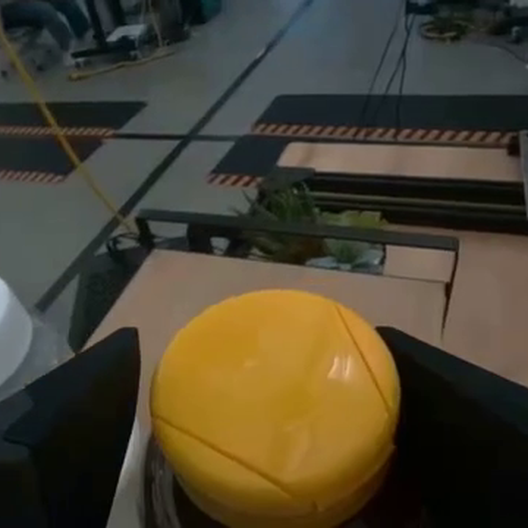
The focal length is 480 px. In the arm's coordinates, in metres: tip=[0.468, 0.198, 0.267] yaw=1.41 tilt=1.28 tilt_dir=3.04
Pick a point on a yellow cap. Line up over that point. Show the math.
Yellow cap: pixel (275, 385)
Going straight down, the gripper lands at: (257, 350)
Error right in the picture ≈ 0.004 m
Error up in the picture ≈ -0.023 m
Picture right, in the arm's axes = (cos(yaw), sin(yaw)) = (cos(1.41), sin(1.41)) = (0.160, 0.987)
Picture up, in the arm's axes = (-sin(yaw), cos(yaw)) = (-0.987, 0.160)
Move = error right × picture right + error up × picture up = 0.004 × (0.160, 0.987) + (-0.023) × (-0.987, 0.160) = (0.023, 0.000) m
New position = tip + move = (0.468, 0.198) + (0.023, 0.000) = (0.491, 0.198) m
Distance to move = √(0.023² + 0.000²) = 0.023 m
Lined up before the move (within 0.02 m)? 0.023 ≥ 0.02, so no
